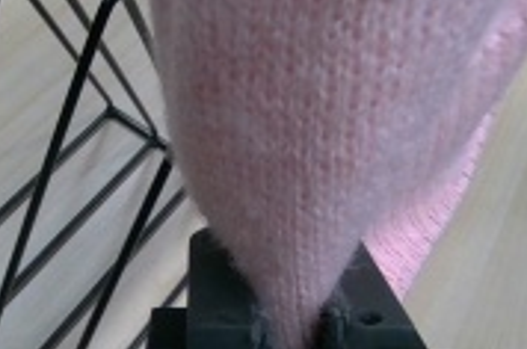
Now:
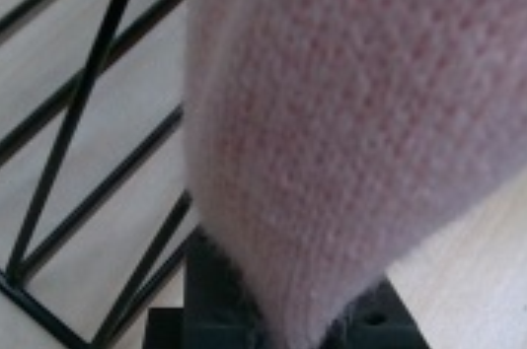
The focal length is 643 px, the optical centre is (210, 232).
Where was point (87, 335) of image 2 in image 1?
out of view
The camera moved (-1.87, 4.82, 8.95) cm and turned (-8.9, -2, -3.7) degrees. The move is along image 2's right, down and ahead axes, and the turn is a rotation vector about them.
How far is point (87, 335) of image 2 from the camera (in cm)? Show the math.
Match in image 1: out of view, so can't triangulate
Depth by eye ≈ 18.6 cm
